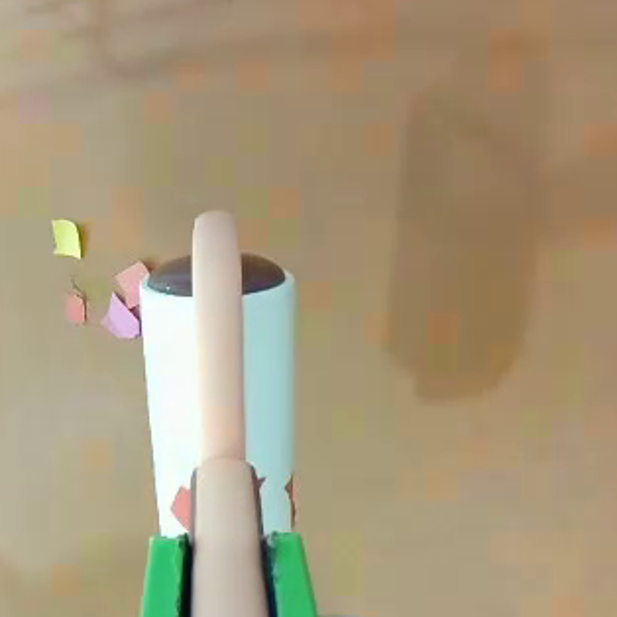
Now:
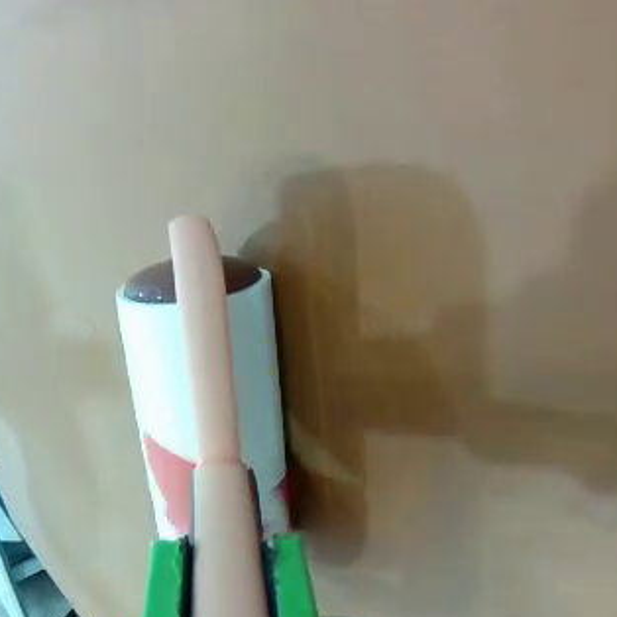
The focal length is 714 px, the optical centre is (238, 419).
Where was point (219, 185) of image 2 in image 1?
[42, 169]
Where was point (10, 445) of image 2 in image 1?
out of view
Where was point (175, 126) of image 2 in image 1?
[19, 145]
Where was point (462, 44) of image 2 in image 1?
[148, 80]
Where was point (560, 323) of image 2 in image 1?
[188, 177]
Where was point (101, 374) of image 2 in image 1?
out of view
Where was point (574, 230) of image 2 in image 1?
[189, 139]
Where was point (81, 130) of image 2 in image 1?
out of view
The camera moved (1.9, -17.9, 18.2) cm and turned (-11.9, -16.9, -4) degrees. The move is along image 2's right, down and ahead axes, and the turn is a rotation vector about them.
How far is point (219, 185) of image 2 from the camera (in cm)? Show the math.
Match in image 1: (42, 169)
Lens distortion: too large to triangulate
Depth ≈ 22.8 cm
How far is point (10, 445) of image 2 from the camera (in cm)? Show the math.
Match in image 1: out of view, so can't triangulate
Depth ≈ 64.0 cm
